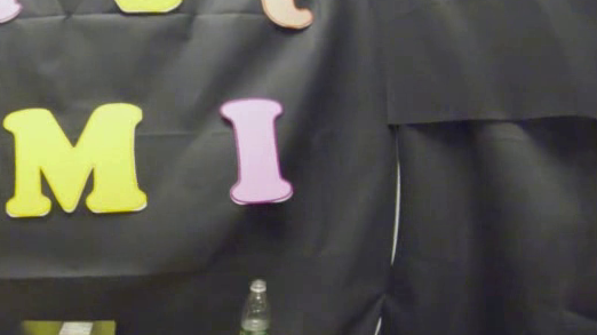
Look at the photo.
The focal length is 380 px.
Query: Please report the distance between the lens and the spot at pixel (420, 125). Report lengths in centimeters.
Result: Looks like 107.8 centimeters.
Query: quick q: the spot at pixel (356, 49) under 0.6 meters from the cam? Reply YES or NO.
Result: NO
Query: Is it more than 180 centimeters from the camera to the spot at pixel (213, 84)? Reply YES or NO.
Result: NO
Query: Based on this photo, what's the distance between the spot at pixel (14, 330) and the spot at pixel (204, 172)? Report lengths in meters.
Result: Close to 0.617 meters.
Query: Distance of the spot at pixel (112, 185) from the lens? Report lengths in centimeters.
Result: It's 80.6 centimeters away.
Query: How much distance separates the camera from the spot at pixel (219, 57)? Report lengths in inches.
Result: Roughly 38.2 inches.
